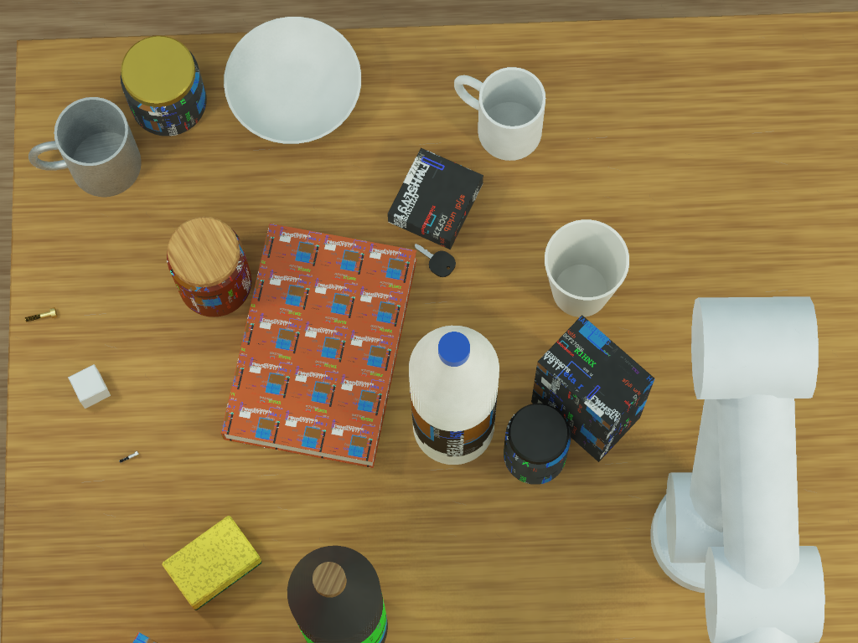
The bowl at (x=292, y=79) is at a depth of 2.30 m.
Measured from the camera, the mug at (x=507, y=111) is 2.29 m away.
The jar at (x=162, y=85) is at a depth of 2.20 m.
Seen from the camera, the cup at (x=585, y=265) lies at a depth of 2.23 m.
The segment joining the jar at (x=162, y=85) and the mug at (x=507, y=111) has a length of 0.39 m.
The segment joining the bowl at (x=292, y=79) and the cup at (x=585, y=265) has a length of 0.40 m.
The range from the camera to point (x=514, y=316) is 2.22 m.
